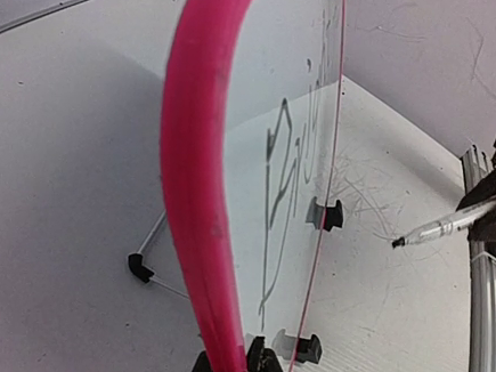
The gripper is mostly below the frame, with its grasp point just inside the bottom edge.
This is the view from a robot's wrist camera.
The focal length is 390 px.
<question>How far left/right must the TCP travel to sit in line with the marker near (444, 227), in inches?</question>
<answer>Roughly 3.8 in right.</answer>
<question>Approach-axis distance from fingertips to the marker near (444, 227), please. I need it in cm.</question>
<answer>7.5 cm more.</answer>
